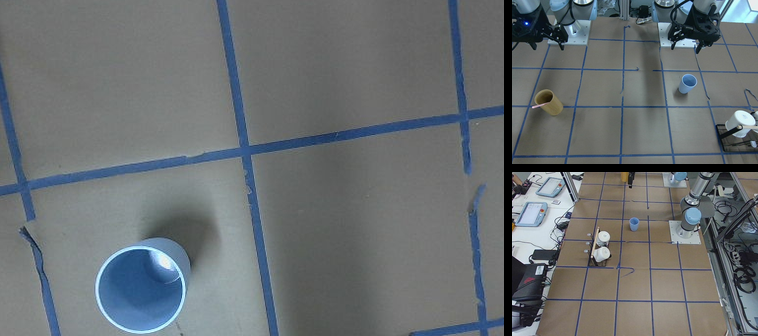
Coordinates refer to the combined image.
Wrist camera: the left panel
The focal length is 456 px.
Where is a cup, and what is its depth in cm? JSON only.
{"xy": [141, 289], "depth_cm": 48.8}
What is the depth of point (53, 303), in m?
0.506
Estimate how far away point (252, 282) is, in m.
0.512
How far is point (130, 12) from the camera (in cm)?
47.0
